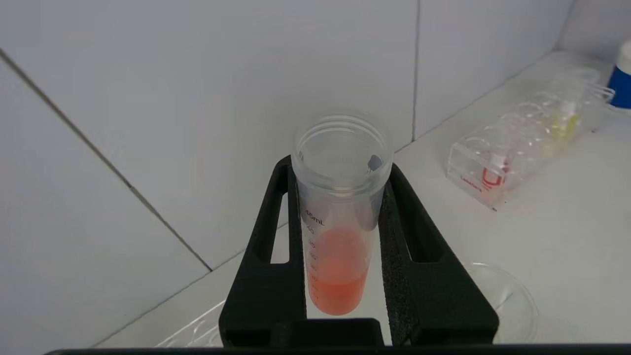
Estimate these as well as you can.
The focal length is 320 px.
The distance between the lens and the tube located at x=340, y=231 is 4.5 inches.
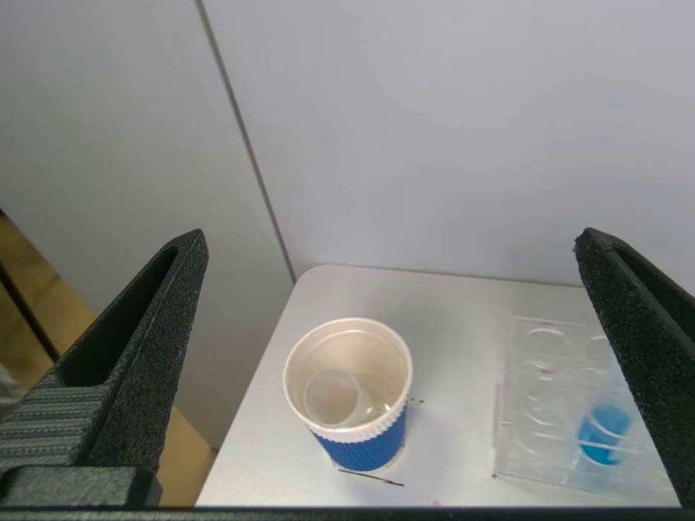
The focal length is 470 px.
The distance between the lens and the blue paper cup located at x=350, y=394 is 11.4 inches.
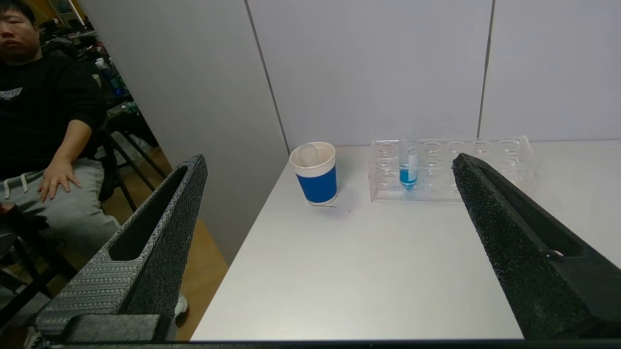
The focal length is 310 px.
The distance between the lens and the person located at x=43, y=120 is 52.3 inches.
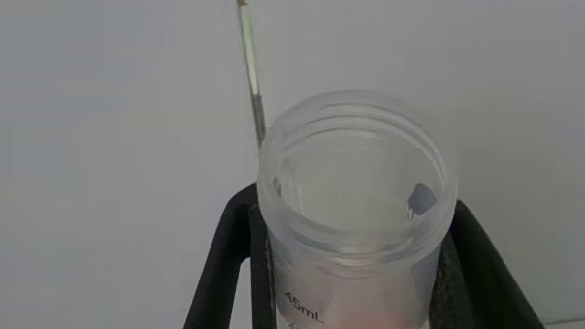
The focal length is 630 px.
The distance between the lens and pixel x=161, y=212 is 13.5 inches.
